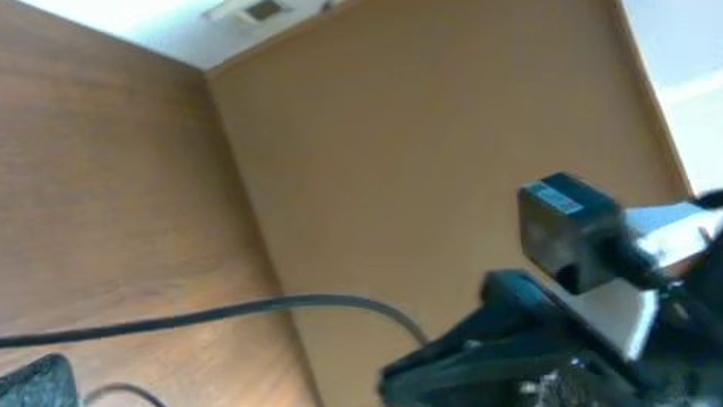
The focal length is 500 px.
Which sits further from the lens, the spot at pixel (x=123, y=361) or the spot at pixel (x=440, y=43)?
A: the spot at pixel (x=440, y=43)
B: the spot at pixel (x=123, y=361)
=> A: the spot at pixel (x=440, y=43)
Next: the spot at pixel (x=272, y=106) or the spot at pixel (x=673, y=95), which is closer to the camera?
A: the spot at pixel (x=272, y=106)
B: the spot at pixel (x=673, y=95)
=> A: the spot at pixel (x=272, y=106)
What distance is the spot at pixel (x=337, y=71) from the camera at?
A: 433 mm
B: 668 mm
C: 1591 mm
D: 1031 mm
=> D: 1031 mm
